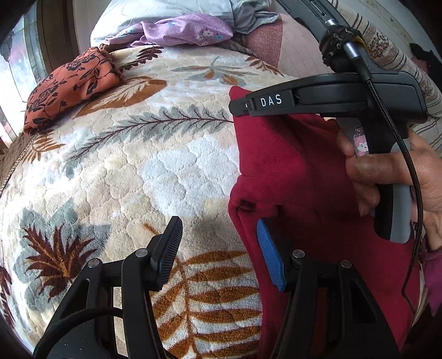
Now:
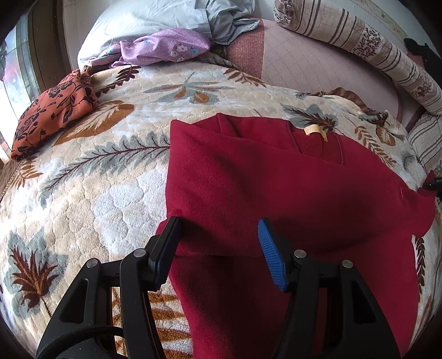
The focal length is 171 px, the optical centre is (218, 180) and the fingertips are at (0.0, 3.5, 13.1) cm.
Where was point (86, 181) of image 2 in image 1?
[127, 147]
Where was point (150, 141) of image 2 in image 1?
[193, 113]
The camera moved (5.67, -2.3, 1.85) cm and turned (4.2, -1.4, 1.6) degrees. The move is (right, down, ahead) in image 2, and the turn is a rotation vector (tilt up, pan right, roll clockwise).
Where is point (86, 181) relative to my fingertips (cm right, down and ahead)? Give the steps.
Same point in image 1: (127, 147)
Lens distortion: too large to triangulate
Estimated depth ≈ 15.9 cm
Right of the camera ≈ -15.8 cm
Down from the camera ≈ 0.1 cm
From the fingertips = (right, down, depth) - fingertips = (-15.8, 0.1, 15.9) - (0.0, 3.5, 13.1) = (-15.8, -3.4, 2.8) cm
Between the fingers? no
